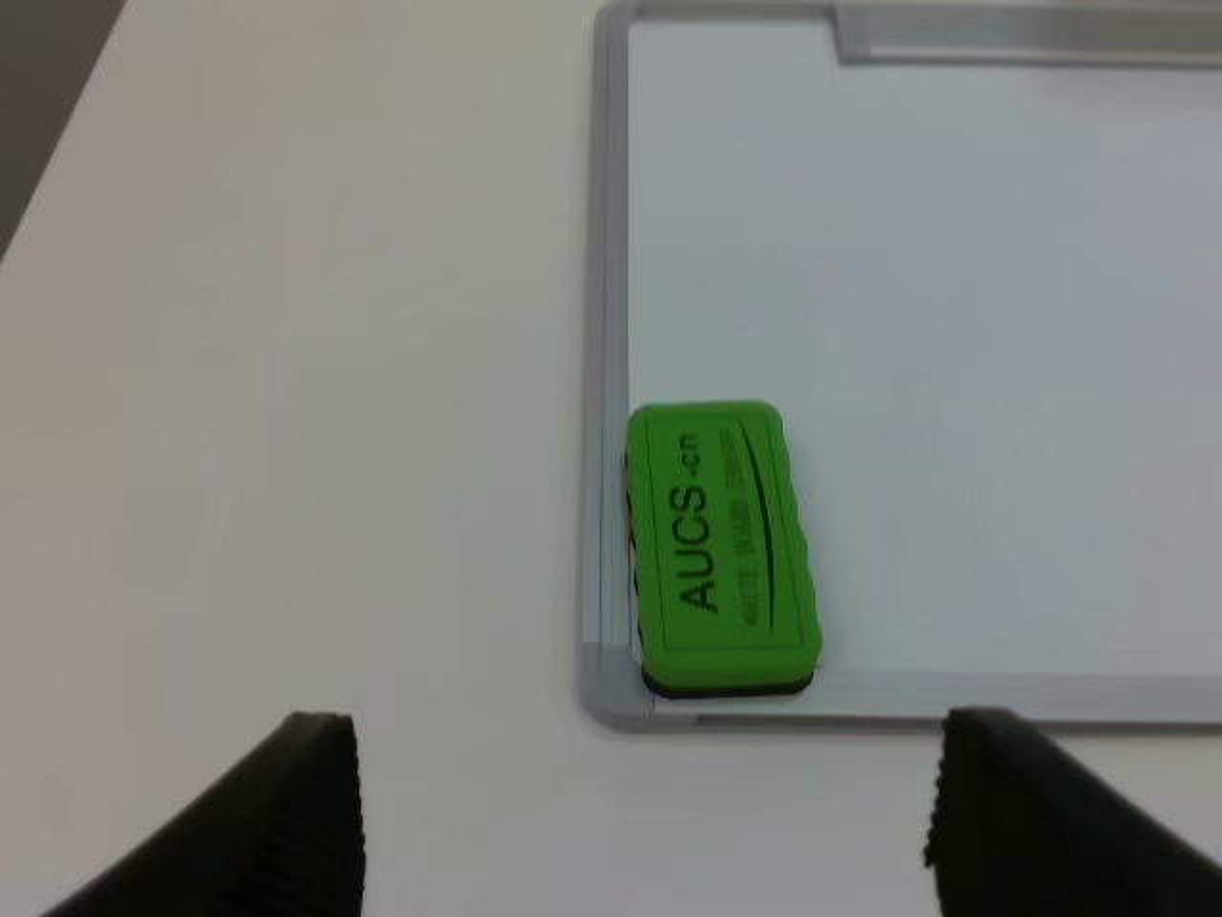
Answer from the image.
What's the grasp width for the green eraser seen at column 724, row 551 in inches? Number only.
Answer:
2.3
